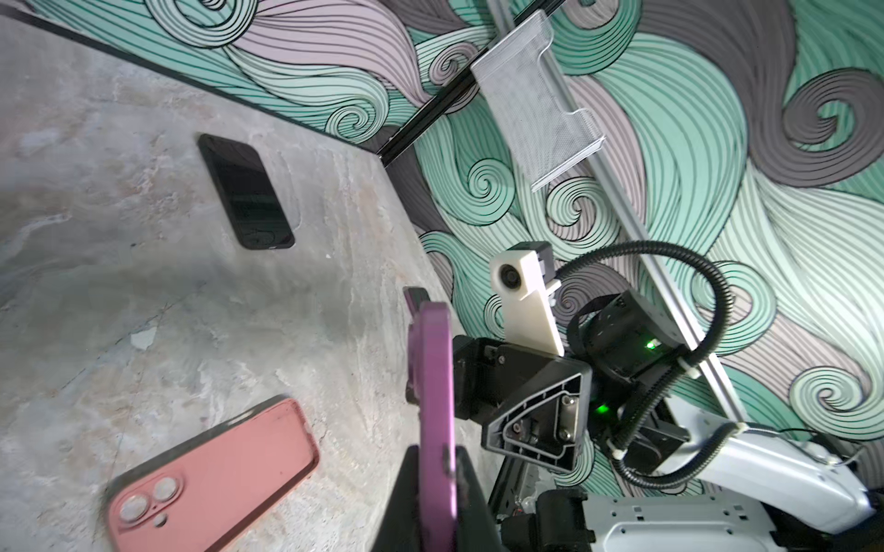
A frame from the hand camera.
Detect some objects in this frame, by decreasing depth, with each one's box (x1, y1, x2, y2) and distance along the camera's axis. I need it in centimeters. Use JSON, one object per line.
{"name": "black smartphone", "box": [198, 134, 295, 250], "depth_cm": 39.6}
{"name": "pink phone case", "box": [106, 396, 319, 552], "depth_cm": 24.3}

